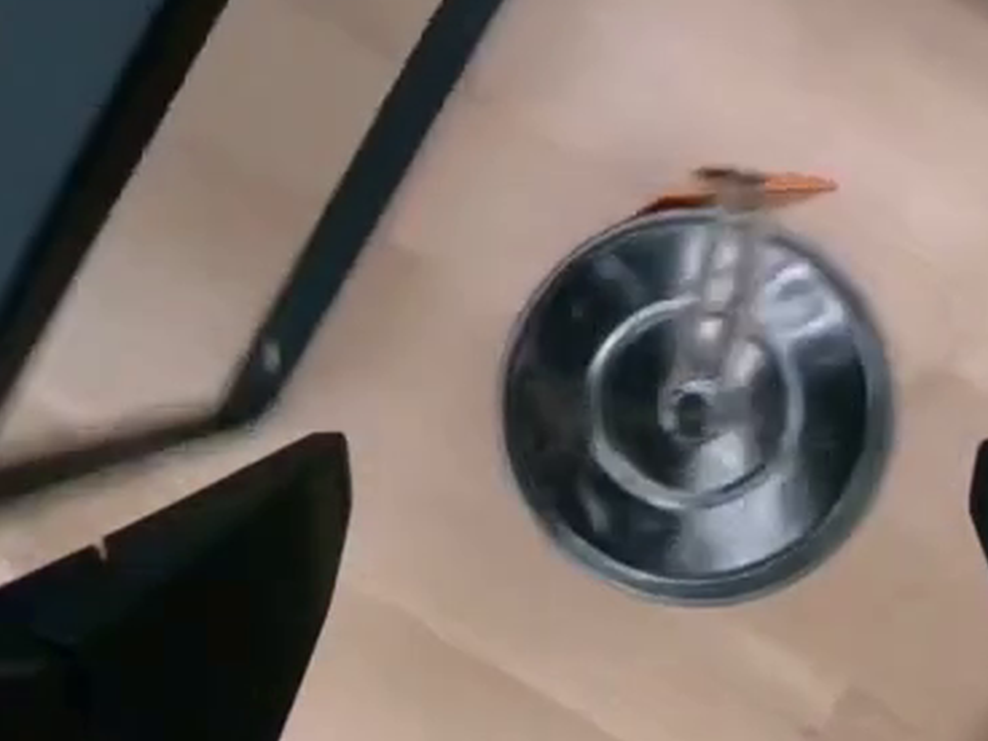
Query: How far should the end effector advance along its axis to be level with the silver holder located at (696, 409)?
(A) 0.034 metres
(B) 0.057 metres
Result: B
Query: Within 0.0099 metres, is the end effector aimed at the silver holder located at (696, 409)?
(A) Yes
(B) No
Result: B
